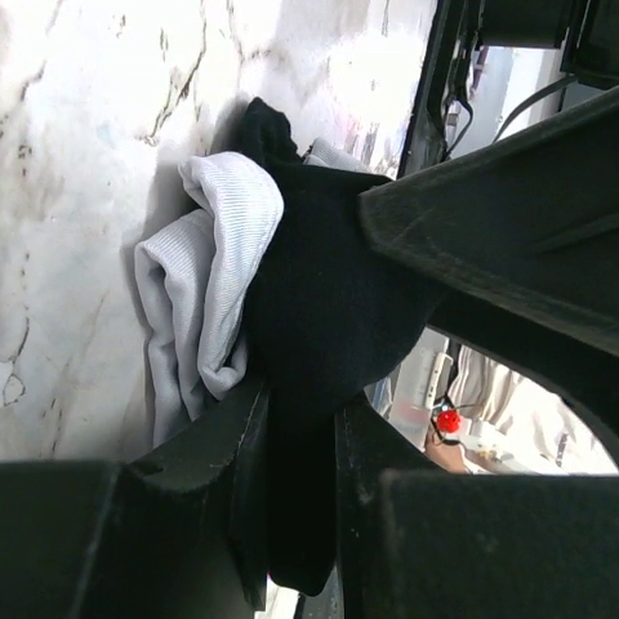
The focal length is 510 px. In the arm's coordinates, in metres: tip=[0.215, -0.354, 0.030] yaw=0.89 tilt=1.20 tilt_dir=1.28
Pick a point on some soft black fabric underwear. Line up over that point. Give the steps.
Soft black fabric underwear: at (324, 321)
Spot straight below the gripper: (248, 364)
Error right in the picture ≈ -0.017 m, ignoring height (the point only appears right of the landing spot because of the viewpoint)
Error up in the picture ≈ 0.031 m
Picture right, in the arm's axes = (cos(yaw), sin(yaw)) = (cos(0.89), sin(0.89)) = (0.629, 0.777)
Picture up, in the arm's axes = (-sin(yaw), cos(yaw)) = (-0.777, 0.629)
Move = error right × picture right + error up × picture up = -0.017 × (0.629, 0.777) + 0.031 × (-0.777, 0.629) = (-0.035, 0.006) m
Target = tip + move = (0.215, -0.354) + (-0.035, 0.006) = (0.180, -0.348) m
Length of the move = √((-0.035)² + 0.006²) = 0.036 m
Already lined up (within 0.02 m)? 0.036 ≥ 0.02, so no
